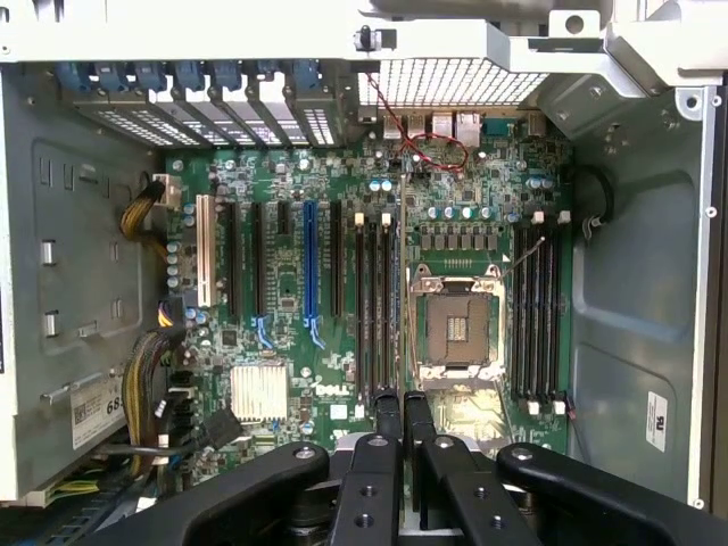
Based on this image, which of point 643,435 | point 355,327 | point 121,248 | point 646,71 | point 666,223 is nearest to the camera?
point 646,71

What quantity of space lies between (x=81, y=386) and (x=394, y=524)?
0.253 m

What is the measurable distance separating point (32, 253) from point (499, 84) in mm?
277

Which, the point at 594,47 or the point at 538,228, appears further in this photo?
the point at 538,228

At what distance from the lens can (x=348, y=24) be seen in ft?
0.652

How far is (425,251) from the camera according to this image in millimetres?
354

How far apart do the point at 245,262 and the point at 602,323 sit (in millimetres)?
269

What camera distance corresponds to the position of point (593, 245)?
1.082 ft

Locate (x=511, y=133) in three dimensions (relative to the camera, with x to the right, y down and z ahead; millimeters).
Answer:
(115, -112, 347)

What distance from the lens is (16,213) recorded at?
0.215 metres

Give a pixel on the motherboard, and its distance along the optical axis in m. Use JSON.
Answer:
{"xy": [286, 330], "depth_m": 0.359}

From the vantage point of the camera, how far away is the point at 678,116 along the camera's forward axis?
0.207m

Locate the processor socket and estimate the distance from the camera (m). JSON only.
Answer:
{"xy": [455, 330], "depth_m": 0.356}

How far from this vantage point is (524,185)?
0.352 m

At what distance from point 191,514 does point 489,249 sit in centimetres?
30.7

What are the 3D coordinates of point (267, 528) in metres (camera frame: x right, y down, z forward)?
(-0.020, 0.052, 0.093)

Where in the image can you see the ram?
(404,286)

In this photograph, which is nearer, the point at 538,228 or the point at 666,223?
the point at 666,223

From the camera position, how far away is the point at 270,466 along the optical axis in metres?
0.095

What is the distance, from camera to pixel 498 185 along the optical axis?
352 mm
